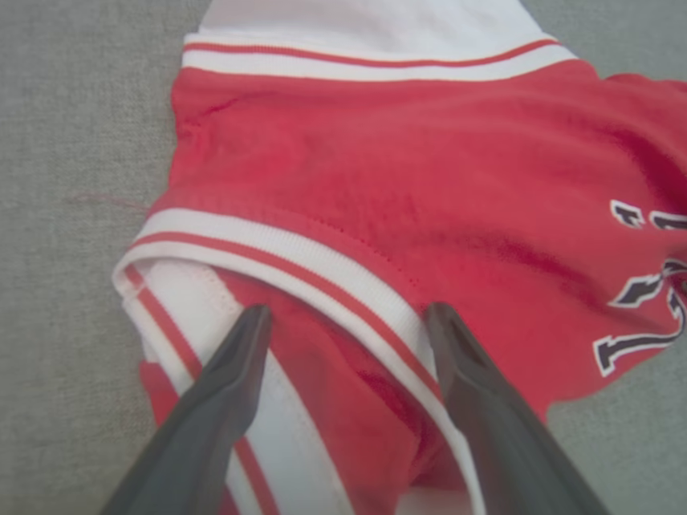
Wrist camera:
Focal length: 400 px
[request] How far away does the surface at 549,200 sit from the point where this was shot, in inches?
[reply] Around 4.9 inches.
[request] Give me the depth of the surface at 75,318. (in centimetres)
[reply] Around 11.4 centimetres.
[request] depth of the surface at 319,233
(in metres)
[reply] Around 0.105 metres.
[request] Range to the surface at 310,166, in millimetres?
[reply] Around 116 millimetres.
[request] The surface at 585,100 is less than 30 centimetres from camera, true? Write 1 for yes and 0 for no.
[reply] 1
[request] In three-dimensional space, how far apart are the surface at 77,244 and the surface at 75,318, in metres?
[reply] Around 0.022 metres.
